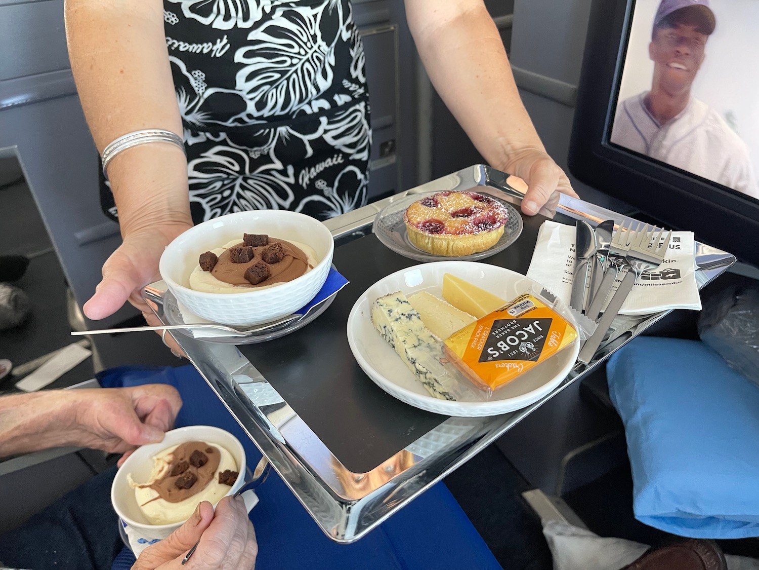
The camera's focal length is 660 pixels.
**Along whichever side is longest, how long is the long metal spoon at (212, 325)?
A) 13.5 centimeters B) 9.1 centimeters C) 29.6 centimeters D) 20.0 centimeters**
D) 20.0 centimeters

**Q: distance between the paper napkin at (323, 295) and the white cheese plate at (400, 373)?
A) 2.1 centimeters B) 9.4 centimeters C) 19.7 centimeters D) 4.5 centimeters**
B) 9.4 centimeters

**Can you estimate how long the white cheese plate at (400, 373) is?
A) 16.4 centimeters B) 7.8 centimeters**
A) 16.4 centimeters

